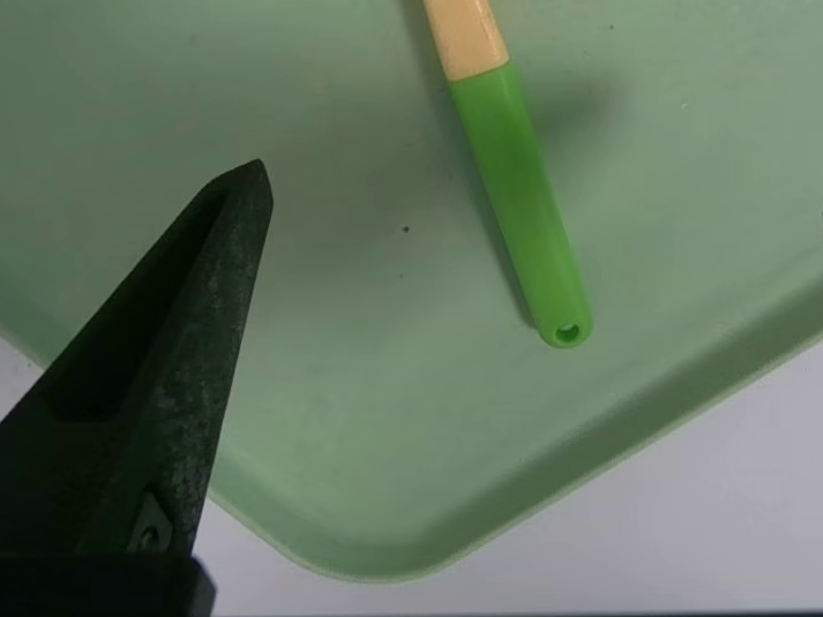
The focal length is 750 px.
Is the green plastic handle near 488,95's width under 0.03 metres?
[a] Yes
[b] No
Answer:
[a]
